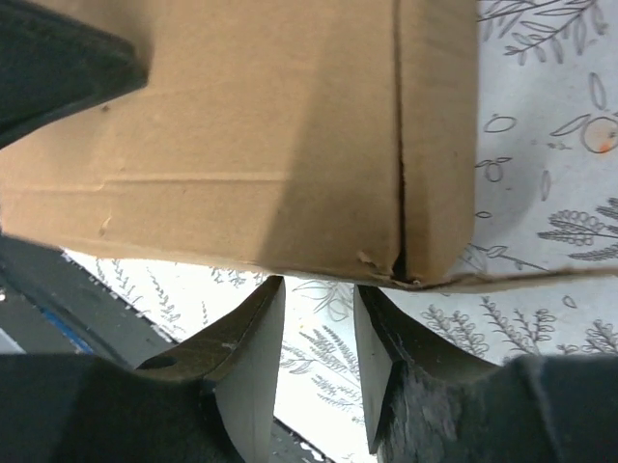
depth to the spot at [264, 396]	98 millimetres
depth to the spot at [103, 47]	102 millimetres
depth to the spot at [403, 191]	90 millimetres
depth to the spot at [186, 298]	217 millimetres
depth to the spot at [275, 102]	95 millimetres
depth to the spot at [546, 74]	111 millimetres
